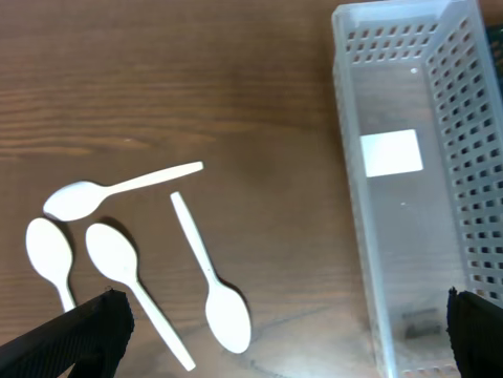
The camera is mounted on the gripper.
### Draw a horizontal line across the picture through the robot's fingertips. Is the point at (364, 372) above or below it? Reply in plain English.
The point at (364, 372) appears below the robot's fingertips in the picture.

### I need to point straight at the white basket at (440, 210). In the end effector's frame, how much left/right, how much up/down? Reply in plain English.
You'd move 161 millimeters to the right and 102 millimeters down.

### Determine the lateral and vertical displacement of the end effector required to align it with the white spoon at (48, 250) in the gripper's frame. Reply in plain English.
Aligning the claw with the white spoon at (48, 250) in the gripper's own frame takes 234 millimeters to the left and 129 millimeters down.

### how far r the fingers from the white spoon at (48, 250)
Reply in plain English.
It measures 335 millimeters.

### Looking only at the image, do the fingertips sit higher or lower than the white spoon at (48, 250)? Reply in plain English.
The fingertips are lower in the image.

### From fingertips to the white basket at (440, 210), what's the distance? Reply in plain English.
304 millimeters from the fingertips.

